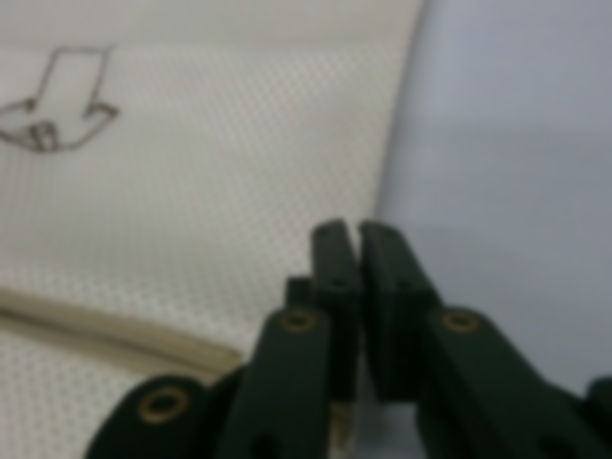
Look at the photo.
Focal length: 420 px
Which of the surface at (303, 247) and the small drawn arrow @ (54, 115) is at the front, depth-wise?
The surface at (303, 247).
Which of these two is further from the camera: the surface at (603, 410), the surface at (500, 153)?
The surface at (500, 153).
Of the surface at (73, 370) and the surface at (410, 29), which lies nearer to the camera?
The surface at (73, 370).
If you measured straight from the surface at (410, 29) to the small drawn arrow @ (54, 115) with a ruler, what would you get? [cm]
16.5 cm.
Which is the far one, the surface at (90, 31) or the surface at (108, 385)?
The surface at (90, 31).
